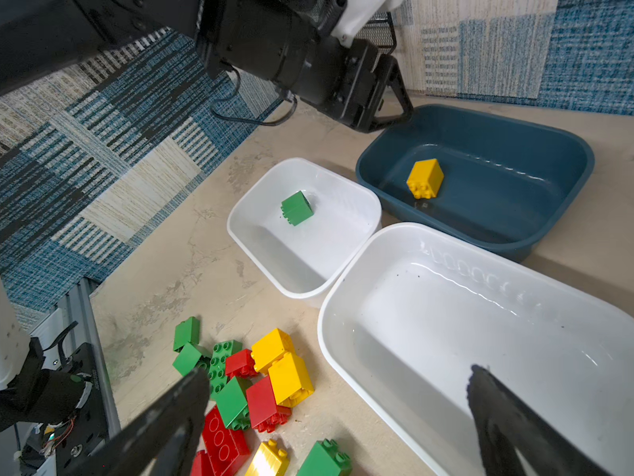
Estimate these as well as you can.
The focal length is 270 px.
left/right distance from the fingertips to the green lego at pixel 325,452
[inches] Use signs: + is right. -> -0.4
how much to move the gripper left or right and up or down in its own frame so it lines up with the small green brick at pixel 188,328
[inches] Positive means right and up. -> [-8.9, -8.6]
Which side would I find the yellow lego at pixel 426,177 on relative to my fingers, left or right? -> right
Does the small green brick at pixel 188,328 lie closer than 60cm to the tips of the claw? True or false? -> true
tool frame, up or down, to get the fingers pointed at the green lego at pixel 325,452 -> down
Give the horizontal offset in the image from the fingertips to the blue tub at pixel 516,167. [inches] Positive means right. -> 9.3
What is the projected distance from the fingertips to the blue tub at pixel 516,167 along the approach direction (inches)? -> 11.2
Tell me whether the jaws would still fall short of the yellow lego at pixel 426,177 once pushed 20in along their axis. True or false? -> false
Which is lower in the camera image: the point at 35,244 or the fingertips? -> the fingertips
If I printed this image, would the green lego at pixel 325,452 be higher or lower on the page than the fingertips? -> lower
